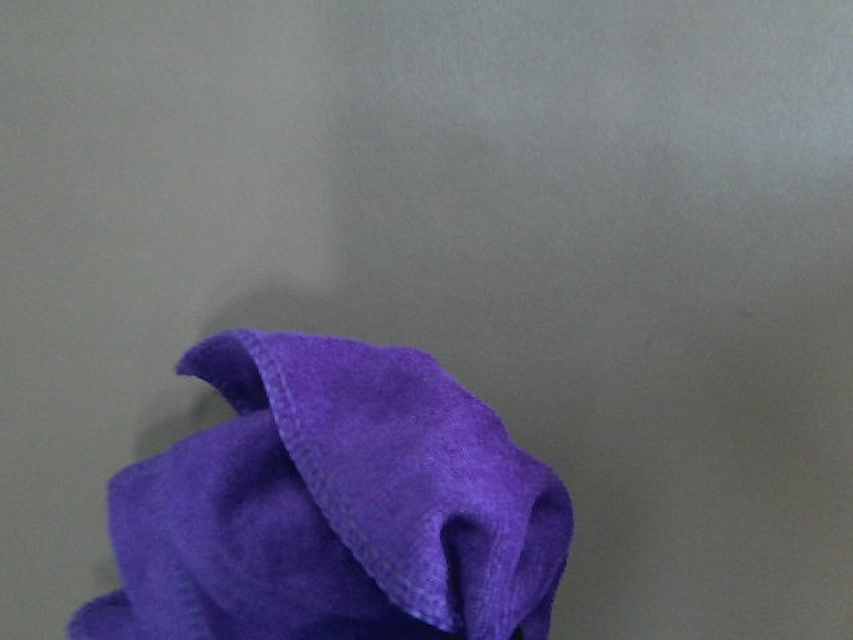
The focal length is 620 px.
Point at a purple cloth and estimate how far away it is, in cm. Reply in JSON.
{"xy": [368, 506], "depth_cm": 14.9}
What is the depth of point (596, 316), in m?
0.206
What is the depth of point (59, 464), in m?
0.209
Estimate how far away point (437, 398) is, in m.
0.181
